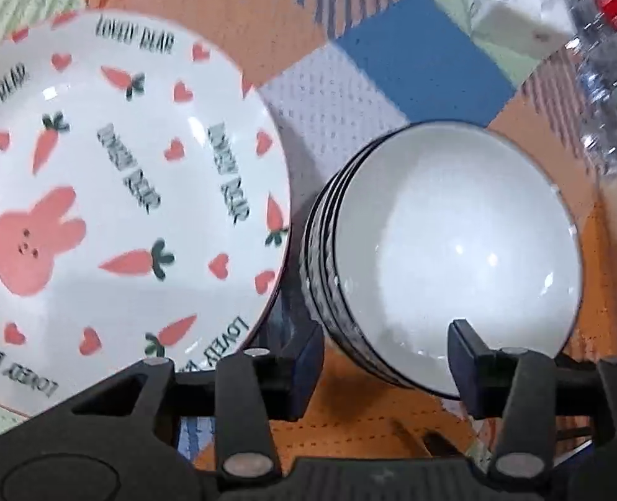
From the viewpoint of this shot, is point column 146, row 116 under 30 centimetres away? Yep
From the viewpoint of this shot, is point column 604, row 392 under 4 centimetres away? Nope
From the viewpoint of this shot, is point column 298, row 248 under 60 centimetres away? Yep
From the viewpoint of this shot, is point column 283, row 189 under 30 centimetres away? Yep
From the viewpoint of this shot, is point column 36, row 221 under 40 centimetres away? Yep
